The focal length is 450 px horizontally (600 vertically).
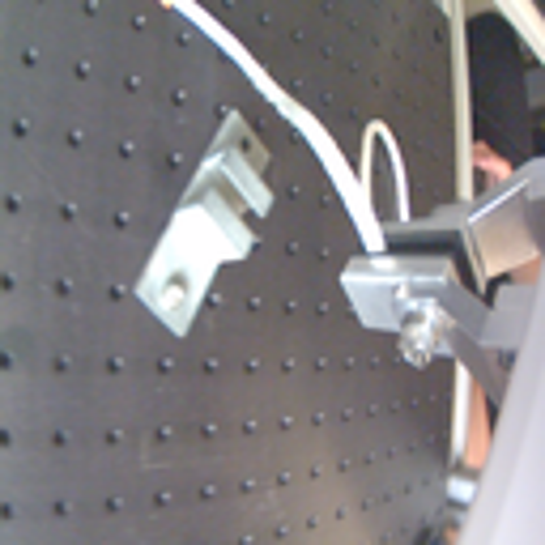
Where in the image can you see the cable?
[317, 129]

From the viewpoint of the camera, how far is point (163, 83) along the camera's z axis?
0.695 feet

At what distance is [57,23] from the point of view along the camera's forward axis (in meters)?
0.18

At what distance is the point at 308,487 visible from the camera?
0.26m

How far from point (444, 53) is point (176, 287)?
0.972 ft

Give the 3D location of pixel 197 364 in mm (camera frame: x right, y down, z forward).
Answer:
(-35, 33, 220)

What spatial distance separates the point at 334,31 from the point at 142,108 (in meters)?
0.14

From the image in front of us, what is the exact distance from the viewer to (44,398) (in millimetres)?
177

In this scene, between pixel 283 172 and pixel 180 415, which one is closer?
pixel 180 415

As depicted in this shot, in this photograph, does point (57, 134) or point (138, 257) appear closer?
point (57, 134)

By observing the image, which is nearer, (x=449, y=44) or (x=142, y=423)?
(x=142, y=423)

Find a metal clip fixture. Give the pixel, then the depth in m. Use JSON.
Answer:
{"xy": [206, 215], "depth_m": 0.194}

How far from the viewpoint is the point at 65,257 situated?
0.602 ft

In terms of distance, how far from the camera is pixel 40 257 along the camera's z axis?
0.18 meters

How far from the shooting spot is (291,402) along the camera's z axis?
0.837 ft

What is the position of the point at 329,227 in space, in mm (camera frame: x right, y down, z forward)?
(37, -22, 275)

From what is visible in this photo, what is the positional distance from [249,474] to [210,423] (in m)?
0.03

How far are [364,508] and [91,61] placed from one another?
0.27 meters

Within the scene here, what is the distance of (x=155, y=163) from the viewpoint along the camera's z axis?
209 mm
